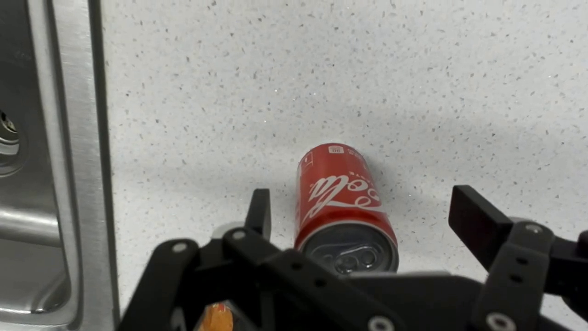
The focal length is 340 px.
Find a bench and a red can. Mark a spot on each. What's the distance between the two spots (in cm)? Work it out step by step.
Bench: at (238, 91), depth ≈ 24.3 cm
Red can: at (342, 193), depth ≈ 18.7 cm
Offset in the image plane ≈ 9.6 cm
Depth offset = 24.3 - 18.7 = 5.6 cm
Distance = √(offset in the image plane² + depth offset²) = √(9.6² + 5.6²) = 11.1 cm
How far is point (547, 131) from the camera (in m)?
0.25
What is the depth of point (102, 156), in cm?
26.4
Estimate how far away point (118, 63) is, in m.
0.24
